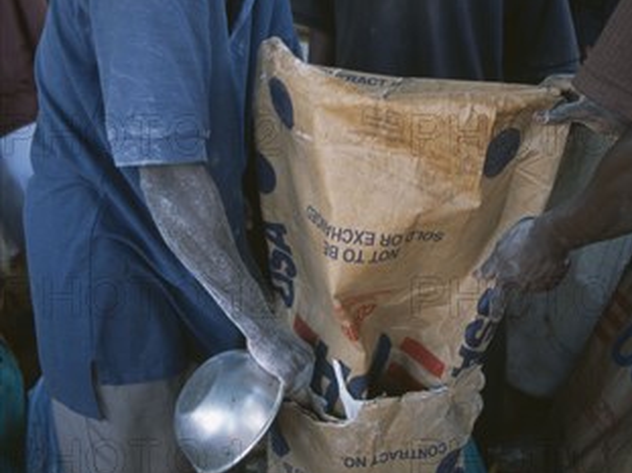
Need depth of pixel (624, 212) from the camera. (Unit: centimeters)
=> 149.3 centimeters
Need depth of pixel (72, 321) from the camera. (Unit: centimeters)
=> 181.0 centimeters
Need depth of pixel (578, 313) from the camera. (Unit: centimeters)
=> 244.7 centimeters
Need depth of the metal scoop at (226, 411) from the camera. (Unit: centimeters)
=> 168.6 centimeters
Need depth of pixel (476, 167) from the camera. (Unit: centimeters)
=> 170.5 centimeters
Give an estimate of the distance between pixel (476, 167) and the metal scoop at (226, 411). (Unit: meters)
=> 0.529 meters
